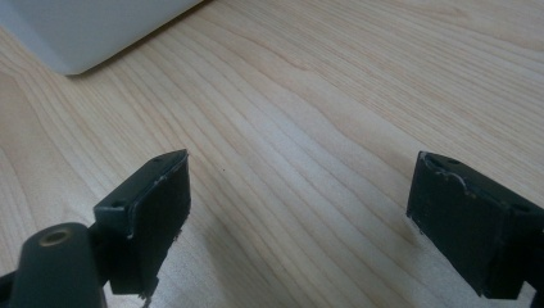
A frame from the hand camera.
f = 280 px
[request] what is distance of the spot at pixel (385, 26) to the camera
A: 300 millimetres B: 162 millimetres
[reply] B
[request] What depth does the camera see the spot at pixel (118, 55) at?
A: 457 millimetres B: 276 millimetres C: 167 millimetres
[reply] C
[request] Give me the range from the camera to the spot at pixel (252, 181).
A: 118 millimetres B: 28 millimetres C: 45 millimetres D: 73 millimetres
[reply] A
[request] Who's farther from the camera here, the spot at pixel (164, 291) or the spot at pixel (193, 172)?
A: the spot at pixel (193, 172) B: the spot at pixel (164, 291)
[reply] A
[request] How far does the spot at pixel (252, 181) sit from the spot at pixel (193, 172)?
A: 27 millimetres B: 15 millimetres
[reply] A
[request] What's the distance to the spot at pixel (199, 50) from the camera position?
A: 250 millimetres B: 107 millimetres C: 163 millimetres D: 70 millimetres
[reply] C
[request] What's the depth to the spot at pixel (59, 58)?
A: 69 millimetres B: 295 millimetres C: 142 millimetres D: 611 millimetres
[reply] C
[request] Distance from the spot at pixel (164, 291) to the spot at pixel (118, 55)?
A: 76 millimetres B: 139 millimetres
[reply] B
